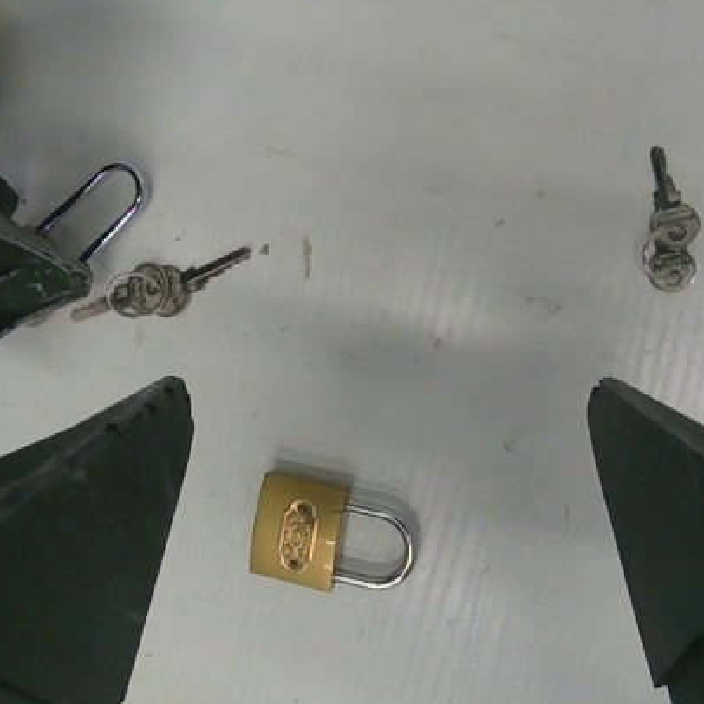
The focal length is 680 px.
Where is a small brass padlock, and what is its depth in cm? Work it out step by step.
Position in the image: (300, 510)
Opposite edges: (256, 520), (413, 555)
Span in the image = √((413 − 256)² + (555 − 520)²) = 161 px
Real span ≈ 5.7 cm
Distance = focal length × real span / span in the image = 680 × 5.7 / 161 = 24.1 cm
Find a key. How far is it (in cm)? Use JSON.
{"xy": [678, 222], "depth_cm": 22.2}
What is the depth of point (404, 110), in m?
0.240
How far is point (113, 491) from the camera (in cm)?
10.8
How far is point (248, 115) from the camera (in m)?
0.250
